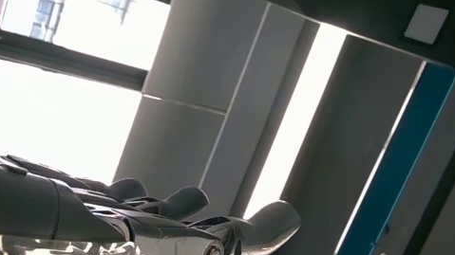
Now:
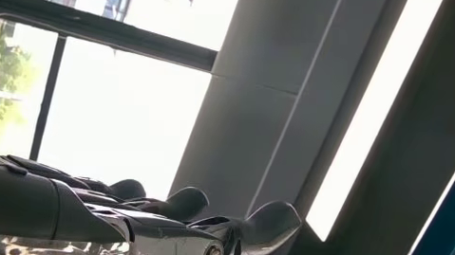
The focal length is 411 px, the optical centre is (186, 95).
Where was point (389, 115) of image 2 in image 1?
[310, 129]
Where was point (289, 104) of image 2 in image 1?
[219, 121]
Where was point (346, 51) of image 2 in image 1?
[271, 69]
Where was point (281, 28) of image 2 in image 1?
[209, 47]
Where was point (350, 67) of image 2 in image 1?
[276, 84]
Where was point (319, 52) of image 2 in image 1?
[246, 70]
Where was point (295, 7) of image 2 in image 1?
[222, 26]
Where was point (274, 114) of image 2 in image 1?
[205, 130]
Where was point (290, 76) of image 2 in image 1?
[219, 93]
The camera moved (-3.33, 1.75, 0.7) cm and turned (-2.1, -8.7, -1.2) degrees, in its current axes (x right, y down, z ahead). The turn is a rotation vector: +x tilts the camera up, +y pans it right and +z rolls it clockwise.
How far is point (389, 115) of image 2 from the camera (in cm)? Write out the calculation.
Same point in image 1: (310, 129)
Lens distortion: small
Without the rotation = (310, 129) rotated by (2.1, 8.7, 1.2) degrees = (381, 119)
Disparity in x = 381 - 389 = -8 px, too small to triangulate
Depth by eye ≈ 151.6 cm
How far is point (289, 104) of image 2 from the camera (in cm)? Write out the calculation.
Same point in image 1: (219, 121)
Lens distortion: small
Without the rotation = (219, 121) rotated by (2.1, 8.7, 1.2) degrees = (283, 108)
Disparity in x = 283 - 289 = -6 px, too small to triangulate
Depth by eye ≈ 229.1 cm
